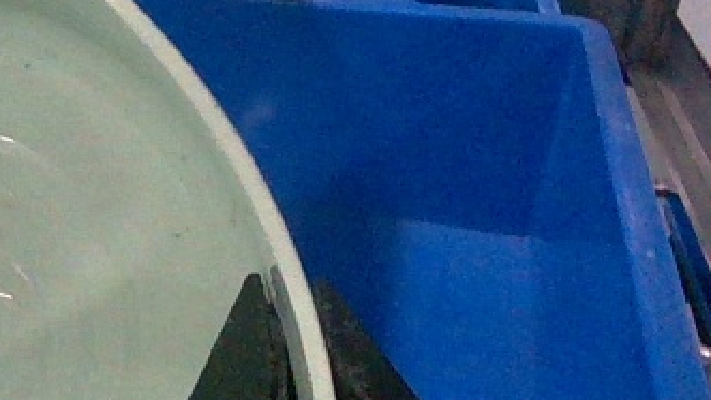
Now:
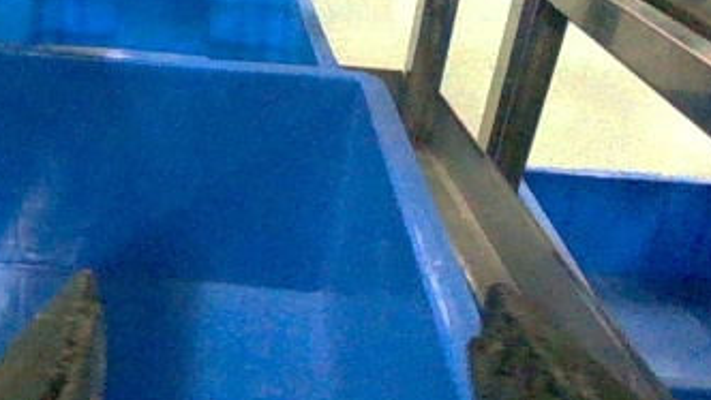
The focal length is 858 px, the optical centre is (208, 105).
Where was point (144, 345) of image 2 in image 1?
[348, 279]
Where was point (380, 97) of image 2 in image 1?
[601, 49]
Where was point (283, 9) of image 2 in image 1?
out of view
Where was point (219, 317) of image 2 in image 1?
[424, 255]
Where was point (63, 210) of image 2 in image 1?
[272, 145]
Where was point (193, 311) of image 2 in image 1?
[399, 247]
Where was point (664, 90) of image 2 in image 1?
out of view
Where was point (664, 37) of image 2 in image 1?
out of view
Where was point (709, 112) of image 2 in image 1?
out of view
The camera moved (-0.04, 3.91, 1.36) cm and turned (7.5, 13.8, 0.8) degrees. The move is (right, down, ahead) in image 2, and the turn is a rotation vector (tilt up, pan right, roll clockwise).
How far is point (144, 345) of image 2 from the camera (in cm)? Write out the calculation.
Same point in image 1: (348, 279)
Lens distortion: small
With the camera's turn undone = (348, 279) rotated by (-7.5, -13.8, -0.8) degrees = (144, 397)
Disparity in y = 397 − 345 = 52 px
Pixels from centre = 397 − 105 = 292 px
Depth = (focal length × move down − pixels from centre × move ahead) ÷ disparity = (858 × 3.91 − 292 × 1.36) ÷ 52 = (3354.78 − 397.12) ÷ 52 = 2957.66 ÷ 52 = 56.9 cm
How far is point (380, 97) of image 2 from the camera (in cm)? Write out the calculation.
Same point in image 1: (601, 49)
Lens distortion: small
With the camera's turn undone = (601, 49) rotated by (-7.5, -13.8, -0.8) degrees = (372, 158)
Disparity in y = 158 − 97 = 61 px
Pixels from centre = 158 − 105 = 53 px
Depth = (focal length × move down − pixels from centre × move ahead) ÷ disparity = (858 × 3.91 − 53 × 1.36) ÷ 61 = (3354.78 − 72.08) ÷ 61 = 3282.7 ÷ 61 = 53.8 cm
